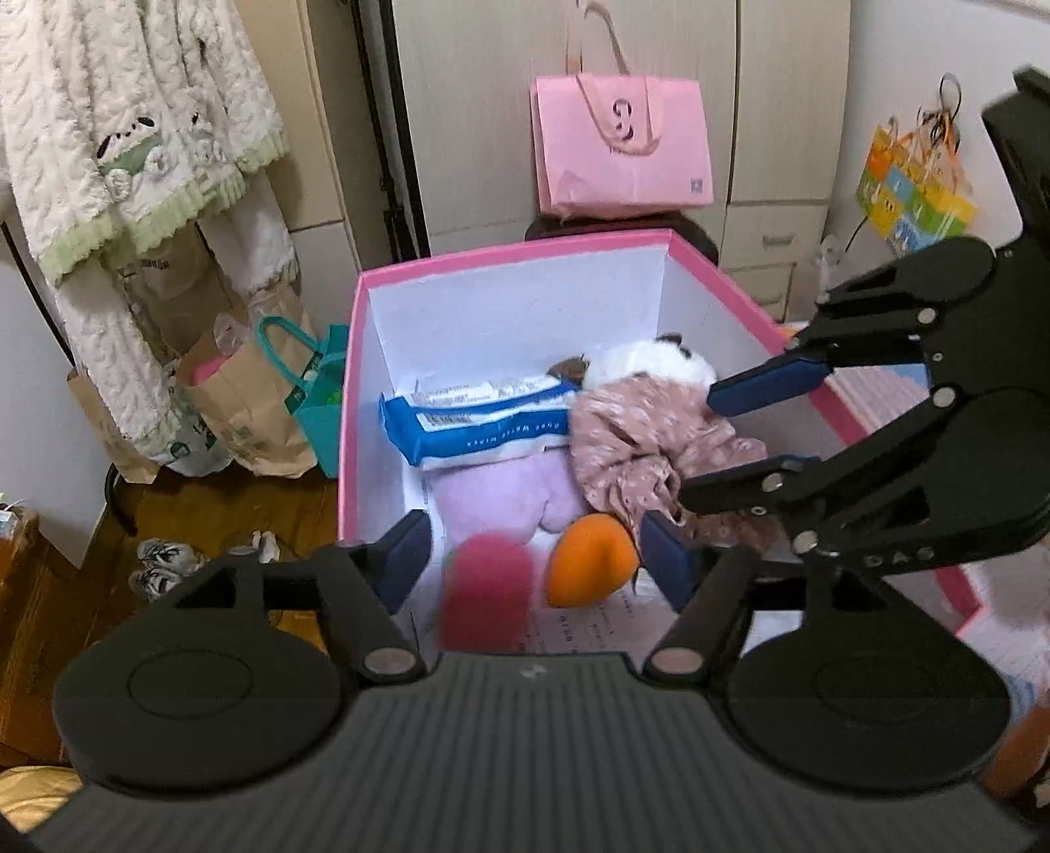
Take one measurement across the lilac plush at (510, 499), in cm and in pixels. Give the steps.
Physical span ≈ 4.2 cm
Endpoints: (503, 461), (520, 543)
Span in the image = sqrt((520 - 503)^2 + (543 - 461)^2) = 84 px
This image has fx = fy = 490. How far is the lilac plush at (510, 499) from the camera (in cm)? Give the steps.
Distance from the camera = focal length * physical span / span in the image = 490 * 4.2 / 84 = 24.5 cm
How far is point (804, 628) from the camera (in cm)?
6.1
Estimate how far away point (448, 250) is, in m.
0.960
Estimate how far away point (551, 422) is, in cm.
24.9
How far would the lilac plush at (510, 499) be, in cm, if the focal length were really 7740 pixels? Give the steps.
Distance from the camera = focal length * physical span / span in the image = 7740 * 4.2 / 84 = 387.0 cm
